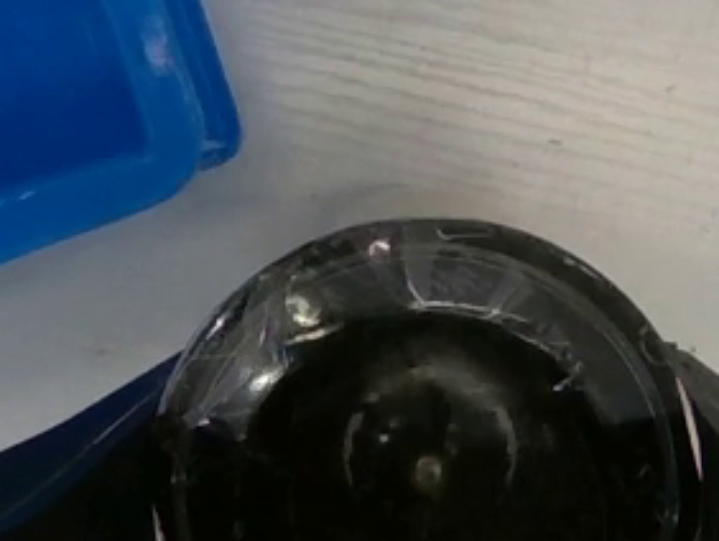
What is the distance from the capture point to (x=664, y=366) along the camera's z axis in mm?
121

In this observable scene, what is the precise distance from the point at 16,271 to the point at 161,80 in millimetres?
111

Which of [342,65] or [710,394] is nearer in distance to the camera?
[710,394]

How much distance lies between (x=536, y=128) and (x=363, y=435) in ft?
0.515

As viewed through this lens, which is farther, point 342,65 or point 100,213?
point 342,65

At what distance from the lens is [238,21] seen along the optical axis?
0.858 ft

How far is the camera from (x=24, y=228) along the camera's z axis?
18.5 centimetres

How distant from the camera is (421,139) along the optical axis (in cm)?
26.4

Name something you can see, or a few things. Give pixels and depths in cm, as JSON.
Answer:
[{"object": "squat black-capped jar", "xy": [424, 481], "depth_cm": 12.4}]

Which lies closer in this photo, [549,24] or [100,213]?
[100,213]

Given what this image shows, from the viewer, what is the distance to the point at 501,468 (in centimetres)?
12.2

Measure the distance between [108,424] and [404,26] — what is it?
172mm

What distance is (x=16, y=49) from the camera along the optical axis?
25.8 centimetres

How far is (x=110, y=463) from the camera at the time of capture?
0.105 metres

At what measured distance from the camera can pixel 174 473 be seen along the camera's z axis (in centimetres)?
12.4

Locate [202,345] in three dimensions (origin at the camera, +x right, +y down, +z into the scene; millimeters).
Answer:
(-19, 9, 127)

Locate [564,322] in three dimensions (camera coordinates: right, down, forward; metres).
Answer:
(0.026, 0.007, 0.122)
